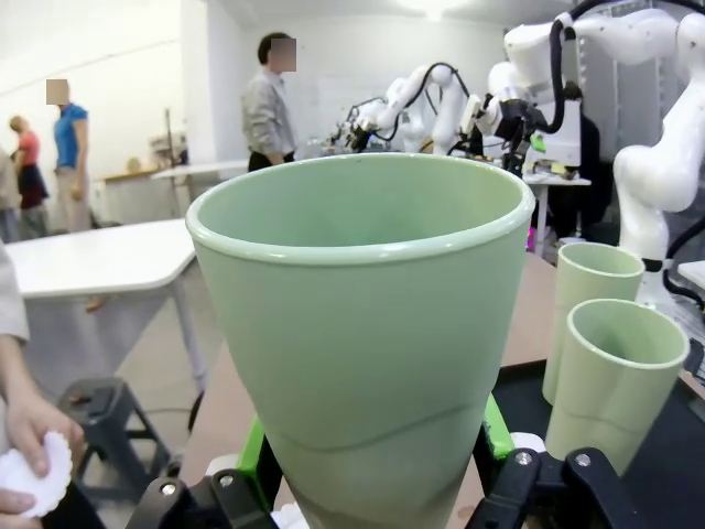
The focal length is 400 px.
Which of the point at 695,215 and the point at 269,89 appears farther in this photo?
the point at 695,215

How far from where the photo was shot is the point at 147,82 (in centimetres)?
400.4

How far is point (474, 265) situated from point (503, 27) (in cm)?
579.2

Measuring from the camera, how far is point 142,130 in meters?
4.171

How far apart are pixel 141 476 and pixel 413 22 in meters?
5.187

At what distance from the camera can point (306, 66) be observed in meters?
4.455

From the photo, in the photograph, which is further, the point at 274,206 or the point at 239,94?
the point at 239,94

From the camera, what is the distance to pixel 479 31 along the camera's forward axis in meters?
4.438

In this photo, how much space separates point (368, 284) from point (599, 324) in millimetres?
258

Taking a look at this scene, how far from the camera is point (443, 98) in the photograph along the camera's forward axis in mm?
1899

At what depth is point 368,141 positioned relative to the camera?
7.094 ft

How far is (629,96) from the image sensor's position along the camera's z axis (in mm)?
2745

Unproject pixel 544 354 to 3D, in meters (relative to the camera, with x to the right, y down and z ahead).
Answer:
(0.243, 0.103, 0.459)

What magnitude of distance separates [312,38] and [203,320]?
368.9 cm

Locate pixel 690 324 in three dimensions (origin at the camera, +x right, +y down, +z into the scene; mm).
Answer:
(826, 127, 722)

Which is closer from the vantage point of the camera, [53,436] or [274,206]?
[274,206]

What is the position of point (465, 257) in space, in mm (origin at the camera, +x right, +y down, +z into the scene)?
(18, -2, 63)

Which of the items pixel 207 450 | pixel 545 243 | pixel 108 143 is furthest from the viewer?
pixel 108 143

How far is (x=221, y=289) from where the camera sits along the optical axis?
0.073m

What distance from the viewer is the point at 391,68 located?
14.876 feet

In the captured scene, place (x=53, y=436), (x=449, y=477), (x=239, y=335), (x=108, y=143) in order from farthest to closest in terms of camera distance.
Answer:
1. (x=108, y=143)
2. (x=53, y=436)
3. (x=449, y=477)
4. (x=239, y=335)

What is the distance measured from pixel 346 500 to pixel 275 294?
6.7 centimetres

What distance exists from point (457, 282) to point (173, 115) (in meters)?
5.042
